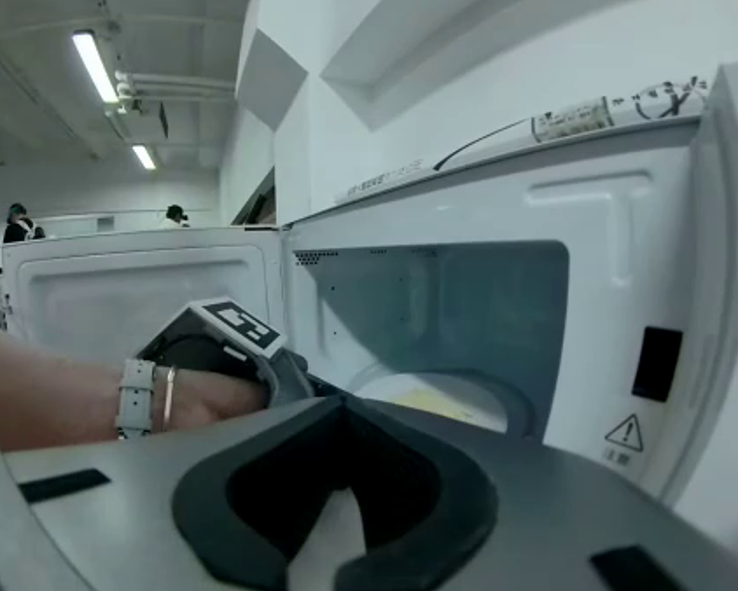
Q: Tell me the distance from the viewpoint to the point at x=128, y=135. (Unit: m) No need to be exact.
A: Depth: 2.66 m.
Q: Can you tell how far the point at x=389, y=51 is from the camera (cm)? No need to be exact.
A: 51 cm.
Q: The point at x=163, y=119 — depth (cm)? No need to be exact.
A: Depth: 265 cm.
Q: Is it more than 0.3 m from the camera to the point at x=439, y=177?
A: no
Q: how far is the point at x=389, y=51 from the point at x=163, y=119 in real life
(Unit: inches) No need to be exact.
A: They're about 162 in apart.
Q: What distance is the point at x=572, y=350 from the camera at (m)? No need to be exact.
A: About 0.08 m.
